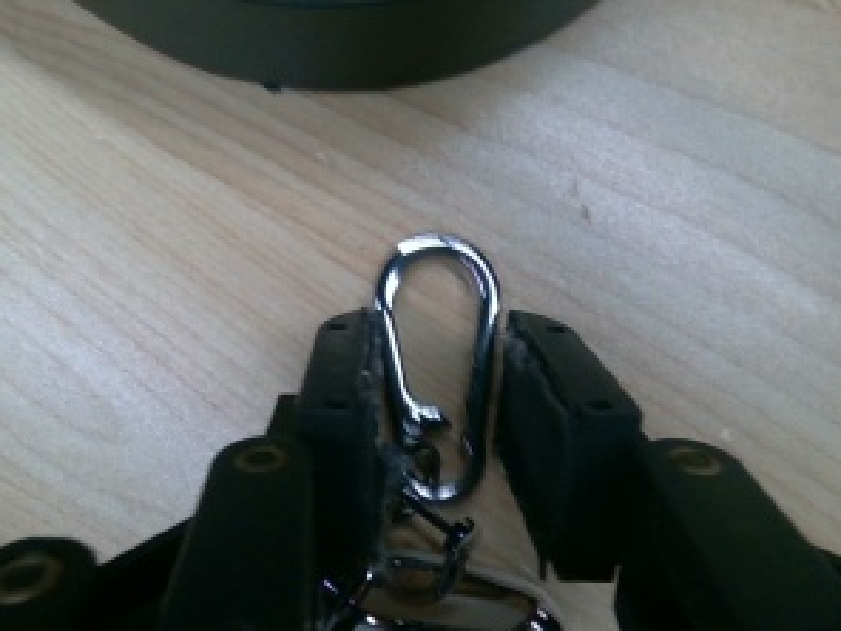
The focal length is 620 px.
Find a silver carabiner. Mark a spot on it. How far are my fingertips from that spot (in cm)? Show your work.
Where the fingertips would meet: pixel (436, 388), depth: about 11.2 cm
Silver carabiner: pixel (421, 419), depth: about 9.6 cm
Ahead = object depth - fingertip depth = 9.6 - 11.2 = -1.6 cm
Right of the fingertips: about -0.4 cm
Down from the fingertips: about 0.4 cm
Distance = sqrt(ahead^2 + right^2 + down^2) = sqrt((-1.6)^2 + (-0.4)^2 + 0.4^2) = 1.7 cm
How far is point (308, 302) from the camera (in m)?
0.11
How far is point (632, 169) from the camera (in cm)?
11.0
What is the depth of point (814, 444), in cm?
11.1
